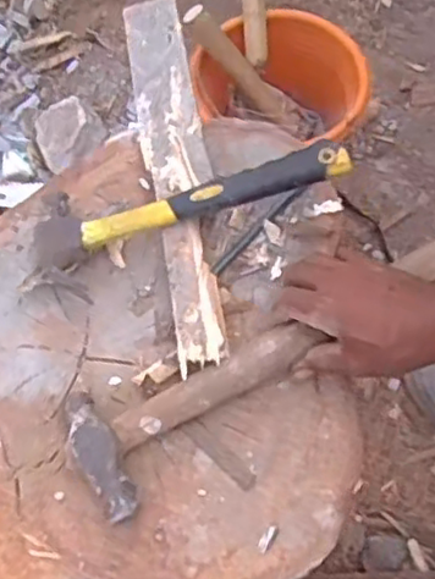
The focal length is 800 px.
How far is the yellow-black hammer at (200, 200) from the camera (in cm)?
64.8
